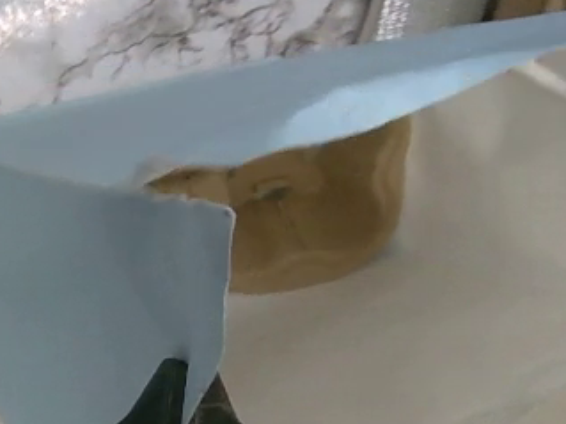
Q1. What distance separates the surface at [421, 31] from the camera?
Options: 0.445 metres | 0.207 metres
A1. 0.445 metres

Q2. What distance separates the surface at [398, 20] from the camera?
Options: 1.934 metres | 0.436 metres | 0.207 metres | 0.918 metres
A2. 0.436 metres

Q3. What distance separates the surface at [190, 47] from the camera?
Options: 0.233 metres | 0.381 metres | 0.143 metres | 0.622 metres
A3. 0.381 metres

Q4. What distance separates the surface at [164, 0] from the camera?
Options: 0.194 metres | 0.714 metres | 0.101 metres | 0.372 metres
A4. 0.372 metres

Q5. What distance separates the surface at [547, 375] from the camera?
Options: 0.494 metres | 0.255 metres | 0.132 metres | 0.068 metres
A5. 0.255 metres

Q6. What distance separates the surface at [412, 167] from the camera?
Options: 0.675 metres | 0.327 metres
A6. 0.327 metres

